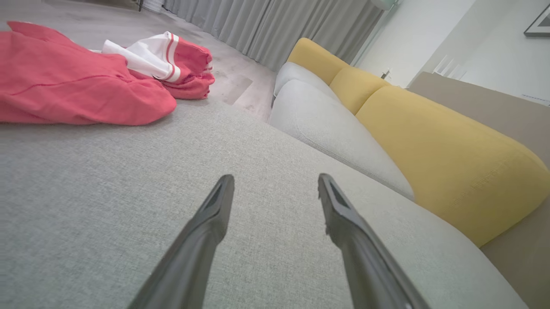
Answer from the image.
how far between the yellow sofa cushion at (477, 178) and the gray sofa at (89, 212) 952 mm
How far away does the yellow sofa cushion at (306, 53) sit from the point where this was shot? 2590 mm
